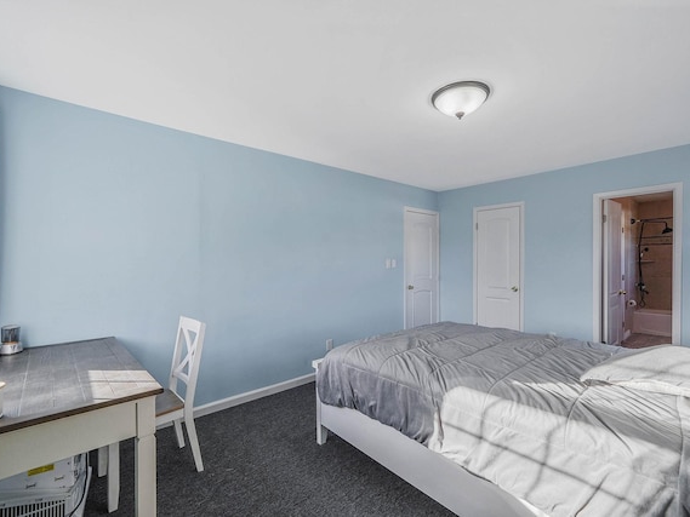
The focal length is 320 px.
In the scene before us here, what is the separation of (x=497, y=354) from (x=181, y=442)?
2233mm

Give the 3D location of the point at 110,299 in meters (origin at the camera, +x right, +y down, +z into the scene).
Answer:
(-1.67, 0.29, 2.38)

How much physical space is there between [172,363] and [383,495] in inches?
65.9

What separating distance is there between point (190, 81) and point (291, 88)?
59 centimetres

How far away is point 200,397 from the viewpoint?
2.77 metres

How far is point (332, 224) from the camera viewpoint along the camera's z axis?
3663 mm

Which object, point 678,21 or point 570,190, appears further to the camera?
point 570,190

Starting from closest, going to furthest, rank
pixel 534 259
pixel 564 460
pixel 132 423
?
pixel 564 460, pixel 132 423, pixel 534 259

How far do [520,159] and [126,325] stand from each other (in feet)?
12.8

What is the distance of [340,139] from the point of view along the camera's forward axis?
2837mm

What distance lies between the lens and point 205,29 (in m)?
1.53

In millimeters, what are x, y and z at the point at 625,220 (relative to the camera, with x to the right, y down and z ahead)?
(3742, -502, 4105)

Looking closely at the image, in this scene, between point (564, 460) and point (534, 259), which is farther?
point (534, 259)

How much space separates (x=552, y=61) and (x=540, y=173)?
2488mm

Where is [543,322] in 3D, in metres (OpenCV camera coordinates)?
(2.41, 0.78, 3.78)

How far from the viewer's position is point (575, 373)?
1683 mm

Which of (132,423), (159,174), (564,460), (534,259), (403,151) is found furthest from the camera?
(534,259)

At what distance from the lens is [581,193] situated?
11.4 ft

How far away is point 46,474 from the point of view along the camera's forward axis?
1.54 meters

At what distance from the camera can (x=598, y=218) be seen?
3.37 m

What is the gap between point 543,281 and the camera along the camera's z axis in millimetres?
3787

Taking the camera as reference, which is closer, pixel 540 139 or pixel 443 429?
pixel 443 429

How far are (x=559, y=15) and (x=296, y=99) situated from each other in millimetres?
1482
